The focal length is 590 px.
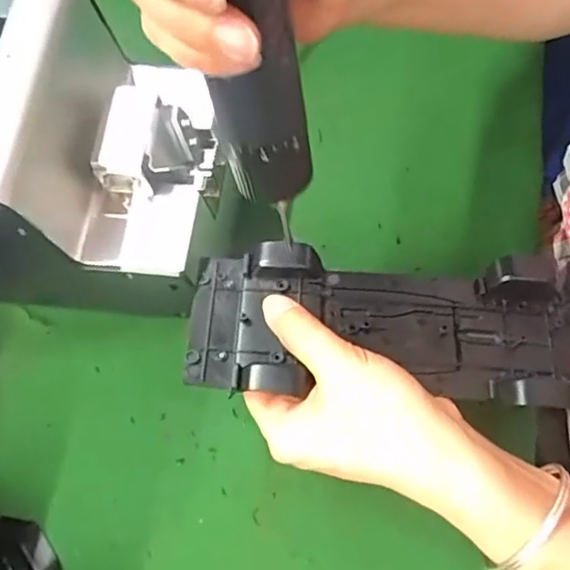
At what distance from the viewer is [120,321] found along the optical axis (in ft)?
1.23

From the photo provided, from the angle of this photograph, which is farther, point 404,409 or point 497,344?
point 497,344

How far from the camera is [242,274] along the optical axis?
31.0cm

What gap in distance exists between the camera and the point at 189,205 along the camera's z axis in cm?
31.1

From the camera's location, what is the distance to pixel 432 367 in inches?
11.44

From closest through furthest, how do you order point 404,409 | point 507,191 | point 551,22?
point 404,409, point 551,22, point 507,191

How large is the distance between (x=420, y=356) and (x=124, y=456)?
0.606ft

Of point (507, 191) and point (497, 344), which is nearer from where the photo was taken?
point (497, 344)

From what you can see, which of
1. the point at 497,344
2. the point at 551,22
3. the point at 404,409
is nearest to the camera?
the point at 404,409

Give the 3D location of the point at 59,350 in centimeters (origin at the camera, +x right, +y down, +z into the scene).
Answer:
(-14.1, 4.1, 37.6)

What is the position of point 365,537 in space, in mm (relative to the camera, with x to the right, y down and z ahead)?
(44, 139, 316)

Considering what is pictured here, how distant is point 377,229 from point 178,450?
0.601ft

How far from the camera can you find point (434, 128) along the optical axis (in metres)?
0.40

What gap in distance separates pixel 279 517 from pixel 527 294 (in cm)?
18.2

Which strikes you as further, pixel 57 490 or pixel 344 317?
pixel 57 490

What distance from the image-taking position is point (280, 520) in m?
0.32

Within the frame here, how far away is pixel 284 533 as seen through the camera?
320mm

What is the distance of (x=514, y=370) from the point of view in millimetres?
292

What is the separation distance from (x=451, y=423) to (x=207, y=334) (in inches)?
4.87

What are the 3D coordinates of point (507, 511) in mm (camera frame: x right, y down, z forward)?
(95, 97, 243)

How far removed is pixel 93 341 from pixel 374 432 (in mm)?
198

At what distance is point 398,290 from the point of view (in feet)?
1.02

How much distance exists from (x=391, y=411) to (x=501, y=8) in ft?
0.70
